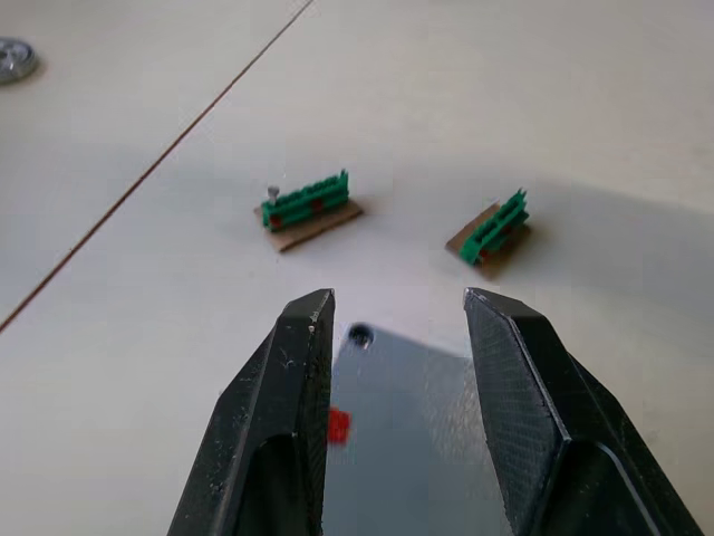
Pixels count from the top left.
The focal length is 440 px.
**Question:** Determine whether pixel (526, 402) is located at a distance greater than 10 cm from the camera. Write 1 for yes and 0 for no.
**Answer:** 0

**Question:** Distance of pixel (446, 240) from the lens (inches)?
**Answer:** 8.9

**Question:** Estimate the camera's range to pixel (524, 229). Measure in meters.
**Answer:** 0.231

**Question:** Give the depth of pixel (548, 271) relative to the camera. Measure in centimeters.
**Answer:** 21.5

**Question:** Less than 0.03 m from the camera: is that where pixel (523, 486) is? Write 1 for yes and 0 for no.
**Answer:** 0

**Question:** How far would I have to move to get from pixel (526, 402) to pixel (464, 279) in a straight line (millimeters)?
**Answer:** 146

